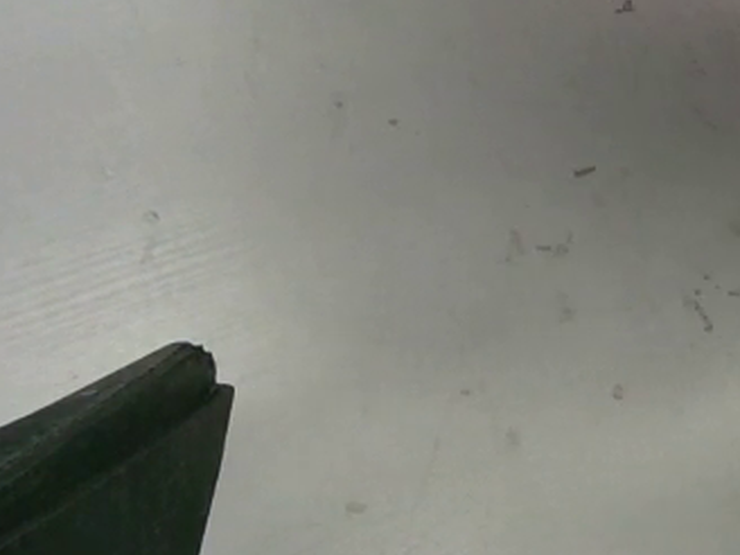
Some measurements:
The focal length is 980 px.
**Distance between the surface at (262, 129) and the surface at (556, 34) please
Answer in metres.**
0.154

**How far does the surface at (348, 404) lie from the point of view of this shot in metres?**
0.444

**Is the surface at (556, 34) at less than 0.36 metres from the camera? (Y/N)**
N.

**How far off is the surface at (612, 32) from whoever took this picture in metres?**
0.488

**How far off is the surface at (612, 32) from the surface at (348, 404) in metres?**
0.230

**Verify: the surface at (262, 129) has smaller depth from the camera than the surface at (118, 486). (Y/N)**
N.

